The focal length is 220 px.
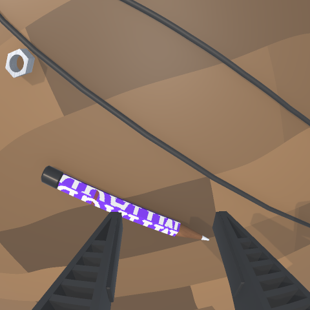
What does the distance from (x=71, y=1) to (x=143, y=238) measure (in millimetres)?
143

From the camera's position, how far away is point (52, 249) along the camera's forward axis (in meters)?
0.149

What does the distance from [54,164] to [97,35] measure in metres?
0.073

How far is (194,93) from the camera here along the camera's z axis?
0.102 metres

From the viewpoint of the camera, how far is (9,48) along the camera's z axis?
0.293 feet

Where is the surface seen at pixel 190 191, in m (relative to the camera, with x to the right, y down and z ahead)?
(0.020, 0.021, 0.125)

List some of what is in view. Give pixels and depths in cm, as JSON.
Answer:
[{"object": "pencil", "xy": [116, 204], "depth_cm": 11.8}, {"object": "nut", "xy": [13, 63], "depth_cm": 9.0}]

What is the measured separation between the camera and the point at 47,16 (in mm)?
84

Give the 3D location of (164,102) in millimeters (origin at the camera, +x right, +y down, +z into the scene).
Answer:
(4, -25, 104)

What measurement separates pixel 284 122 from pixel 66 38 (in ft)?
0.391

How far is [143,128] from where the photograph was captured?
4.30 inches

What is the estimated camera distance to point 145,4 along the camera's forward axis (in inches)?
3.31

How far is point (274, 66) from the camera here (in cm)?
9.5

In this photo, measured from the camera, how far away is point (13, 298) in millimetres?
199
